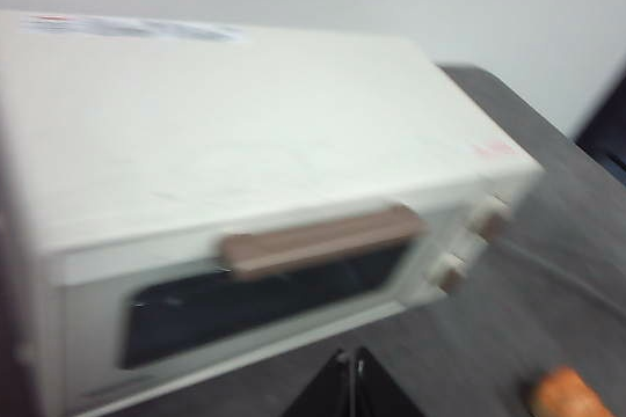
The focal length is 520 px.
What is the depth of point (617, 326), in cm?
65.7
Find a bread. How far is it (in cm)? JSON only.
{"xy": [567, 408], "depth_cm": 48.3}
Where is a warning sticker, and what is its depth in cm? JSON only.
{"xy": [41, 23], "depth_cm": 33.5}
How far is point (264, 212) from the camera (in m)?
0.285
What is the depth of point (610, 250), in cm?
77.8
